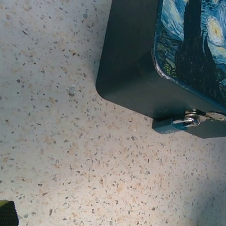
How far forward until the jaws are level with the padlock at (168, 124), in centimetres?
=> About 12.2 cm
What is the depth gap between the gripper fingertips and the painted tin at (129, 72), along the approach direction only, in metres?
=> About 0.085 m
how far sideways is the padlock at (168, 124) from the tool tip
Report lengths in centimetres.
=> 4.5 cm right
